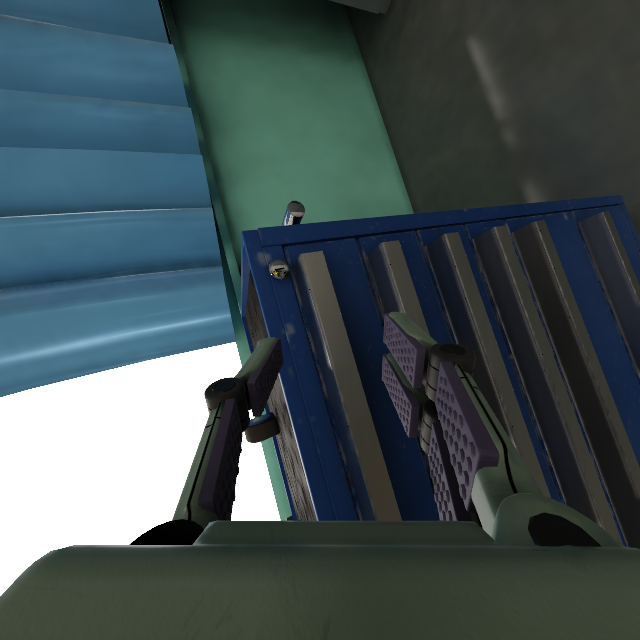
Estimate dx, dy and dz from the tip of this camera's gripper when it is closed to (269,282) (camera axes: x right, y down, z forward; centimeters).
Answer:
(-5.8, -6.2, 11.2)

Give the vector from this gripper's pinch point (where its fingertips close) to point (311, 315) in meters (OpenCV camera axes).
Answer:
(-0.015, -0.028, 0.101)

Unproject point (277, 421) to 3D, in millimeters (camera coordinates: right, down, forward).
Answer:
(-87, 208, 481)

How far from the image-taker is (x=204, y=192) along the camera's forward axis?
2.649 ft

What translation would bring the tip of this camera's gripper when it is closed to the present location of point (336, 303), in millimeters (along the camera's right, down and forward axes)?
(9, -39, 94)

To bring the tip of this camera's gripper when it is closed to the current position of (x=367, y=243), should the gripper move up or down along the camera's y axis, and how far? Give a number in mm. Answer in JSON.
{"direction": "up", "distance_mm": 117}

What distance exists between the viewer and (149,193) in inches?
29.55

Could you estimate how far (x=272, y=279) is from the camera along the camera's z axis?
0.792ft

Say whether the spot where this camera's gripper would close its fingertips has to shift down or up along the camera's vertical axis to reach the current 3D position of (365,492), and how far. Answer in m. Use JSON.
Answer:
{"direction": "down", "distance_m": 0.128}

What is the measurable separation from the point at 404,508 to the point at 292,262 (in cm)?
28.3

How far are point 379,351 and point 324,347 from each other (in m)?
0.08

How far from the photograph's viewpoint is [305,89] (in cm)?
114.1

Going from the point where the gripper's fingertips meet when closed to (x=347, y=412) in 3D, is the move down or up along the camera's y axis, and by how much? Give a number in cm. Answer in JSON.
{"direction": "down", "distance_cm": 5.8}

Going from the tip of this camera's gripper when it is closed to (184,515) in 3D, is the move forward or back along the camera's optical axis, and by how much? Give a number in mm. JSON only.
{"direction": "back", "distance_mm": 75}

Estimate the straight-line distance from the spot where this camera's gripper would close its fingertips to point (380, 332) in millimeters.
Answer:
156

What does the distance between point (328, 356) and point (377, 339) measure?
0.08 m

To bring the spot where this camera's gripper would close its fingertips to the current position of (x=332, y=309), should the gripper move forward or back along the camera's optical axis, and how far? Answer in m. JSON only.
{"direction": "forward", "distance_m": 0.091}

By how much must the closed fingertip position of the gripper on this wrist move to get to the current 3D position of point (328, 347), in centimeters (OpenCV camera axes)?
(0.1, 0.2, 8.4)

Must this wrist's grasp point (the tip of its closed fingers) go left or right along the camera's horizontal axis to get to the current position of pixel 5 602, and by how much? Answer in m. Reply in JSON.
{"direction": "left", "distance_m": 0.043}

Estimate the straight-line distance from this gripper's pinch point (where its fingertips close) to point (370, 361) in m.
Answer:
0.14
